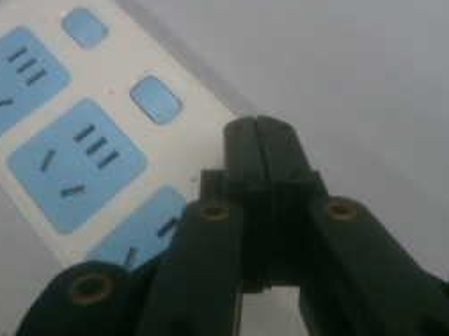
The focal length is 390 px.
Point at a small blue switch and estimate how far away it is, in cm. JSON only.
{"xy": [82, 24], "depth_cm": 14.6}
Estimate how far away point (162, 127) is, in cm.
13.0
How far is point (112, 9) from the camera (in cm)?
14.9
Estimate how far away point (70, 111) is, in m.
0.132
